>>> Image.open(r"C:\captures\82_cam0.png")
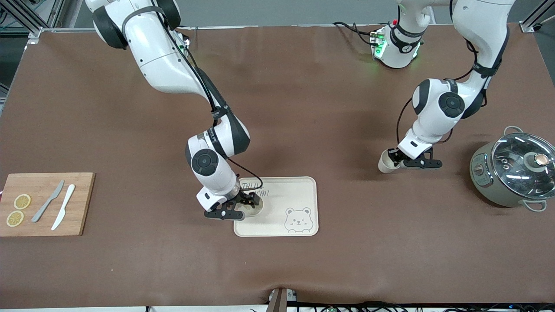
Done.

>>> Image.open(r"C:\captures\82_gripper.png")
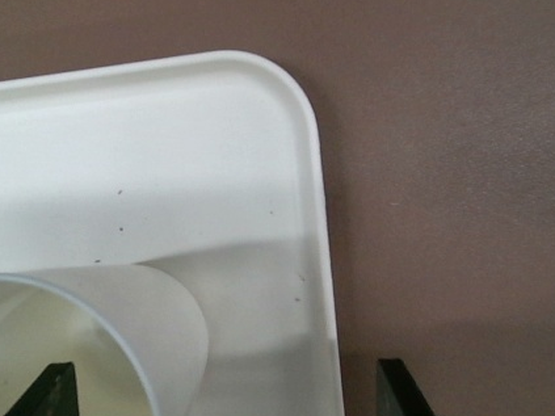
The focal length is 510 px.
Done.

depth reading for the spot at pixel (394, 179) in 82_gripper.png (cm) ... 18.6
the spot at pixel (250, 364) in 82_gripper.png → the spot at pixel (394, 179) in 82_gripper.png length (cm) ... 8.7
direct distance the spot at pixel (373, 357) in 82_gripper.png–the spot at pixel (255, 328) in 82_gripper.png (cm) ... 4.5
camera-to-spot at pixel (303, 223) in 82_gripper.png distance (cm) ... 18.7
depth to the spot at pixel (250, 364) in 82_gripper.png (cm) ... 19.2
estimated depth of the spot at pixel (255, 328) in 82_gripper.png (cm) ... 19.1
